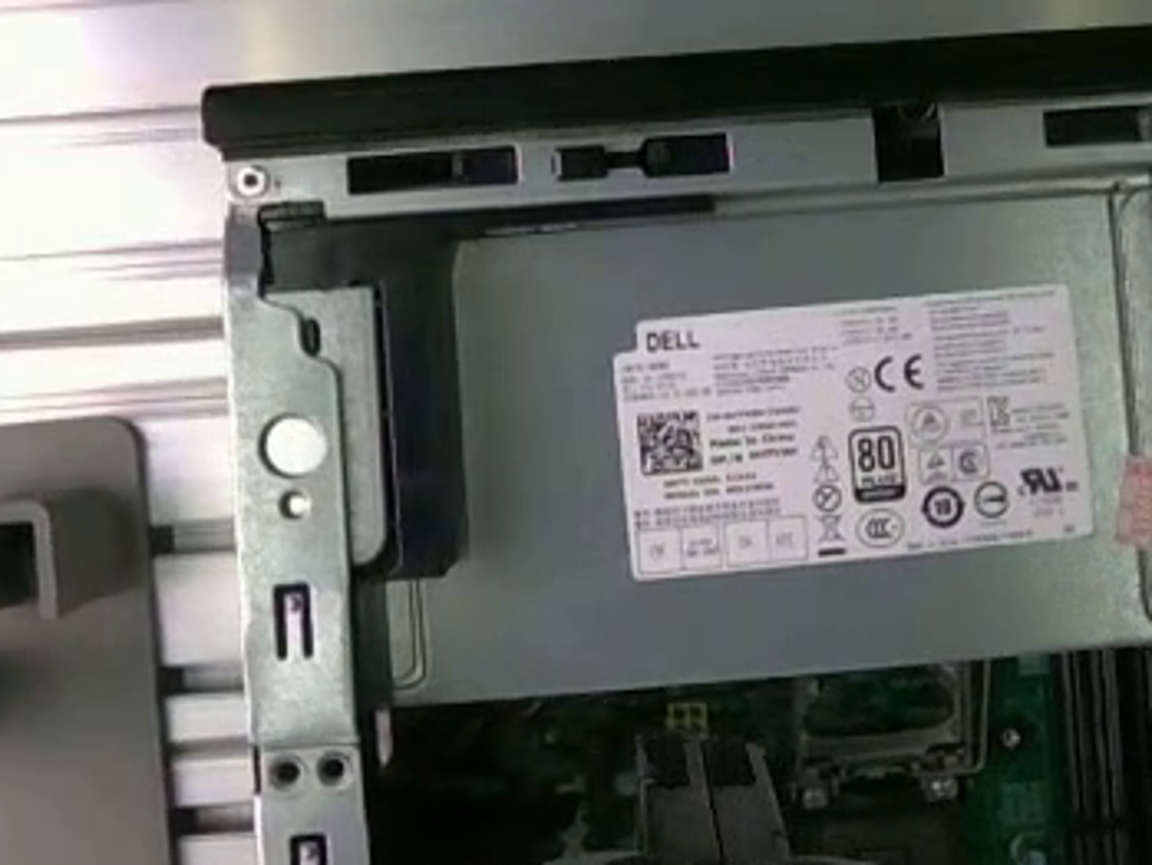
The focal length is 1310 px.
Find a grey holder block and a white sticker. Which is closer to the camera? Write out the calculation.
Grey holder block: pixel (51, 553), depth: about 32.4 cm
White sticker: pixel (849, 430), depth: about 21.7 cm
Compare the depths: 21.7 < 32.4
Answer: white sticker
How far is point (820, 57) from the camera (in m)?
0.209
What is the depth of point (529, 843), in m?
0.346
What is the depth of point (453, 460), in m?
0.212
